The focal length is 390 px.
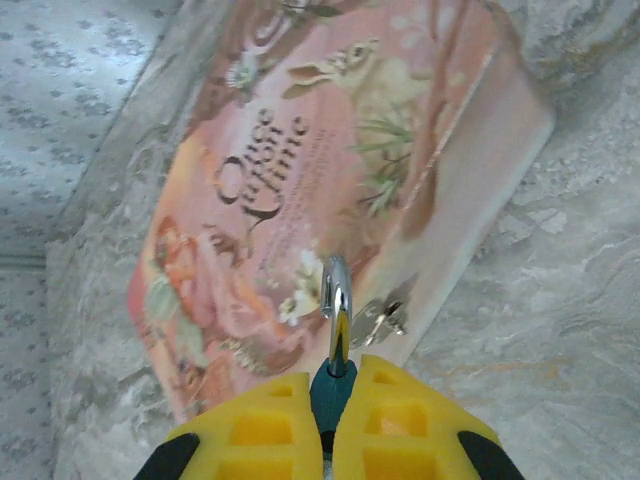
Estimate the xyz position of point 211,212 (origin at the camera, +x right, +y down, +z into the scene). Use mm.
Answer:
(-64, -16, 226)

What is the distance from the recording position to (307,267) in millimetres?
170

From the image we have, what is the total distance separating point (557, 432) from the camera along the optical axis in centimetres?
17.1

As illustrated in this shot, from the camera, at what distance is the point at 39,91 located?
1.605 feet

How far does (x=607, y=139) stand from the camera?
170mm

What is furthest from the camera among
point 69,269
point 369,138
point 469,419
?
point 69,269

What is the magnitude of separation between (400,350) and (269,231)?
97 mm

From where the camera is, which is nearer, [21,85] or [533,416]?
[533,416]

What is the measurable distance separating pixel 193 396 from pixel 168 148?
32.1 centimetres

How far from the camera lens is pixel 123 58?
0.486 meters

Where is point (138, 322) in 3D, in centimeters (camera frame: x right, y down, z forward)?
(-12.9, 5.8, 27.3)

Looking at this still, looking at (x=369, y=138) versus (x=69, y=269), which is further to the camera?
(x=69, y=269)

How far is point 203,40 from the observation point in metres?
0.413

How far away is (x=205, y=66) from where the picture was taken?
0.407 meters

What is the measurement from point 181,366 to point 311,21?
19.8cm

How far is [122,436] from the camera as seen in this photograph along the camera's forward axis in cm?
45.9

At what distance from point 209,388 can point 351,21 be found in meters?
0.191

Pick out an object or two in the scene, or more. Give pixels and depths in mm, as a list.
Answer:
- padlock (328, 385): 80 mm
